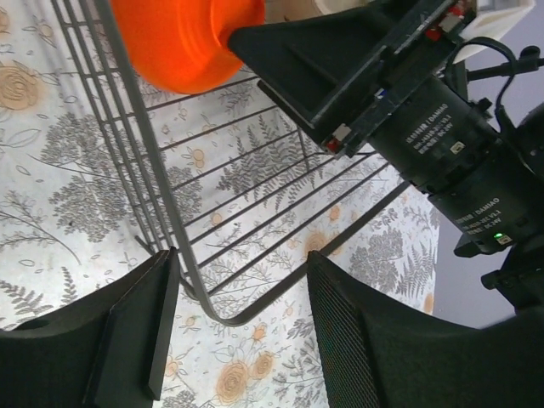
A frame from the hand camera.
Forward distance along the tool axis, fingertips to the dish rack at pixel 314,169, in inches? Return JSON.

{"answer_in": 8.8}

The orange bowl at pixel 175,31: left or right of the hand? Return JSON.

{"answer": "left"}

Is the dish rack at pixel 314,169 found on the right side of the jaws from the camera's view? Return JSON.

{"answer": true}

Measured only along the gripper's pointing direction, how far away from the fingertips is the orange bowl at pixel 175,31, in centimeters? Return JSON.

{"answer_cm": 13.2}

